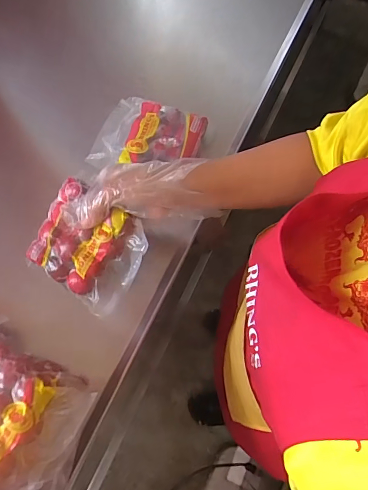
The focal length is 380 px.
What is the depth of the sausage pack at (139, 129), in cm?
55.6
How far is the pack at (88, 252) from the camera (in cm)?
45.0
